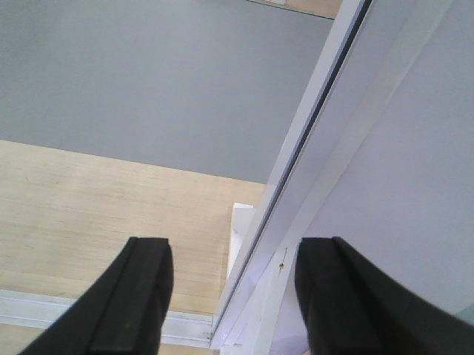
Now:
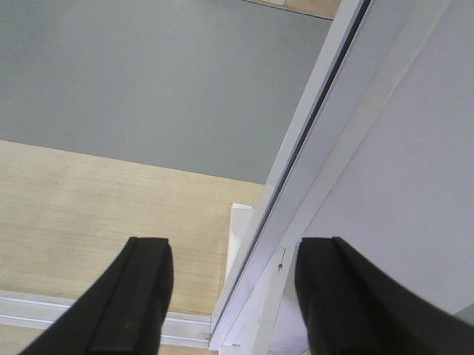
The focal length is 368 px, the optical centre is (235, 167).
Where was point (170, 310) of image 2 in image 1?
[171, 309]
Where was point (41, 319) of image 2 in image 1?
[42, 318]
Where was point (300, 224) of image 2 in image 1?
[301, 224]
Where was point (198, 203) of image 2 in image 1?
[199, 202]
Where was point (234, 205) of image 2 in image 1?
[235, 204]
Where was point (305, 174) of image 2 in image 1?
[306, 174]
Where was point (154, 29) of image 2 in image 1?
[155, 28]
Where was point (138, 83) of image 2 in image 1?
[140, 82]
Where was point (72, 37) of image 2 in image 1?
[74, 37]
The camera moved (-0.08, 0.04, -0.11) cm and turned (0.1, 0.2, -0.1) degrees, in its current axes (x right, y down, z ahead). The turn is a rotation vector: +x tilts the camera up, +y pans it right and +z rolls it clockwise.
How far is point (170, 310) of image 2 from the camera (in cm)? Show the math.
In image 1: (171, 309)
Lens distortion: small
With the camera's turn undone = (171, 309) rotated by (-0.1, -0.2, 0.1) degrees = (169, 310)
Parallax in x = 169 - 170 = -1 px, too small to triangulate
Depth by eye ≈ 109.9 cm
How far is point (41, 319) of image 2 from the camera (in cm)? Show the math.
In image 1: (42, 318)
Lens distortion: small
With the camera's turn undone = (42, 318) rotated by (-0.1, -0.2, 0.1) degrees = (40, 319)
Parallax in x = 40 - 41 = -1 px, too small to triangulate
Depth by eye ≈ 104.0 cm
